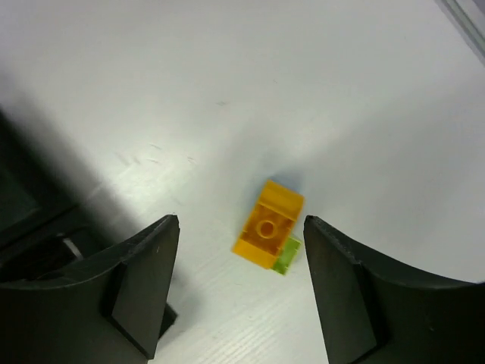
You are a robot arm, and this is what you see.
the orange lego at (x=273, y=218) distance (gripper tips) = 68 millimeters
